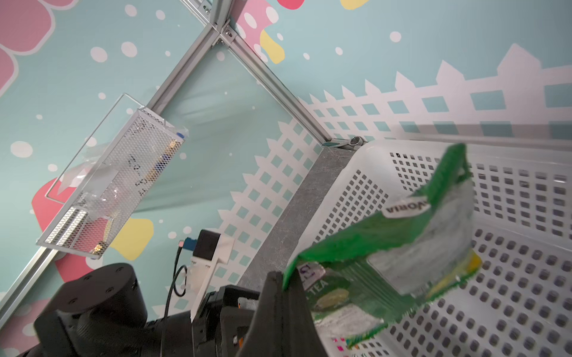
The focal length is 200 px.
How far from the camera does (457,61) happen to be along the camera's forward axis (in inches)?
9.57

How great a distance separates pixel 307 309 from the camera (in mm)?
72

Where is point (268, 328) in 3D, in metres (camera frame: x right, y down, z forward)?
(-0.004, 0.046, 0.063)

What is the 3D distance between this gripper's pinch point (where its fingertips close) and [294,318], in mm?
30

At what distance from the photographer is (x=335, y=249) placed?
87 mm

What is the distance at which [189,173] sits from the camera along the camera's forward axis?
527 millimetres

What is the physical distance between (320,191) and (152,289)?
0.52 meters

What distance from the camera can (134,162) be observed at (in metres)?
0.34

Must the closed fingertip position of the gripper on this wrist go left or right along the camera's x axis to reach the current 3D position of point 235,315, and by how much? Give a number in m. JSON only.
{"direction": "left", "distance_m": 0.049}

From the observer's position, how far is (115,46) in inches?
16.49

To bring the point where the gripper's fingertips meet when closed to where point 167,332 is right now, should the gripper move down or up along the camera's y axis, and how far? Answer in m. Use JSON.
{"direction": "down", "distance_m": 0.110}

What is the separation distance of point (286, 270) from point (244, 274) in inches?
21.89

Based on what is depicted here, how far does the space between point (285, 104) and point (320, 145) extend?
18.2 centimetres

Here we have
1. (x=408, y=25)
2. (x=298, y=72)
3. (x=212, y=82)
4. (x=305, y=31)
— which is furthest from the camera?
(x=212, y=82)

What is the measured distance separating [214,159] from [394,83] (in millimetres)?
439

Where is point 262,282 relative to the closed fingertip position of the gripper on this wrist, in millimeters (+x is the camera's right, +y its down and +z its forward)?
(-49, 207, 410)

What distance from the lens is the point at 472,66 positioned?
0.24 m

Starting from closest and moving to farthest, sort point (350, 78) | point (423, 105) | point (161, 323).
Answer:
point (161, 323), point (423, 105), point (350, 78)

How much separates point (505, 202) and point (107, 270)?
434 mm

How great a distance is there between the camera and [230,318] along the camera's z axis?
206mm

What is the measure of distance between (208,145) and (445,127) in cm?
50.9

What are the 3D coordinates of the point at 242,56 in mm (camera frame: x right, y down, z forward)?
(-98, -278, 511)

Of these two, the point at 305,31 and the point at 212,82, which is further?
the point at 212,82

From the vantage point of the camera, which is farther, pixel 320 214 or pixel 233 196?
pixel 233 196

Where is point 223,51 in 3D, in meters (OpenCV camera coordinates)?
(-0.147, -0.288, 0.506)

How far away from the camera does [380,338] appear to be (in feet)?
0.89

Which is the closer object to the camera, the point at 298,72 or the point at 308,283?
the point at 308,283
